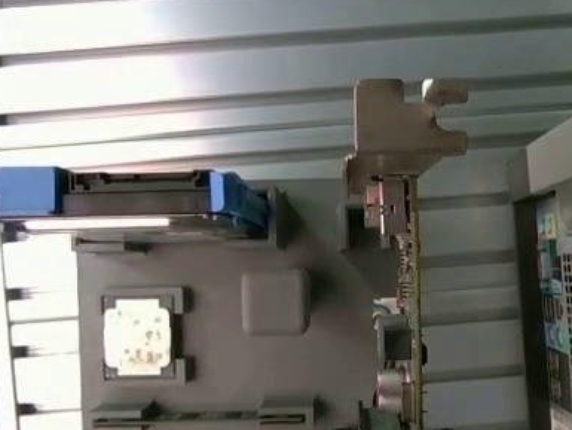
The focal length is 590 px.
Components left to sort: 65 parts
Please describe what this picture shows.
The picture shows computer components, including a circuit card with a metal bracket, a drive with blue ends and a processor chip, held in a dark grey fixture above a ridged grey surface.
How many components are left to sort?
There are 65 parts left to sort.
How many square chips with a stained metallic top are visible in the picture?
One.
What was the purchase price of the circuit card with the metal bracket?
The photo cannot show that.
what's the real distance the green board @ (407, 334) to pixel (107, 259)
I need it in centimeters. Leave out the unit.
30.2
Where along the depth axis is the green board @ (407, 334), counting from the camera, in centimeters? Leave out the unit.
15.3
